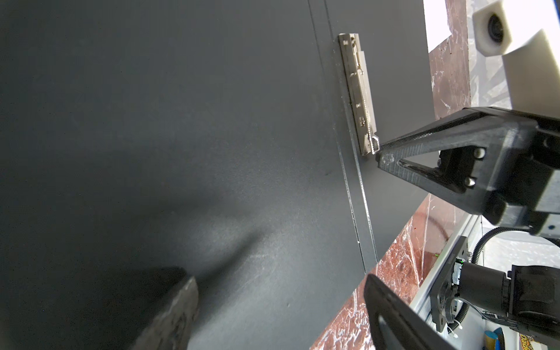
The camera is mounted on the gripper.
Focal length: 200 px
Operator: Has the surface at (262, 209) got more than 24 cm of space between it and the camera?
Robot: No
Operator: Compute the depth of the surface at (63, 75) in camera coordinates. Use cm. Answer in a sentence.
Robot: Along the camera's viewing axis, the surface at (63, 75) is 7.2 cm out.
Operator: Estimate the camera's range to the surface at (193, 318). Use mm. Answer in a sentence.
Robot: The surface at (193, 318) is at a depth of 94 mm.
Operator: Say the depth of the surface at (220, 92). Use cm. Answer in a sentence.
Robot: The distance between the lens and the surface at (220, 92) is 10.6 cm.
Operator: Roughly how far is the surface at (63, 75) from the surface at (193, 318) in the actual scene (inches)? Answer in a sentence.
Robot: Between the surface at (63, 75) and the surface at (193, 318), the distance is 4.3 in.
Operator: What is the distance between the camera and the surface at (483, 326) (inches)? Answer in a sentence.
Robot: Along the camera's viewing axis, the surface at (483, 326) is 21.4 in out.
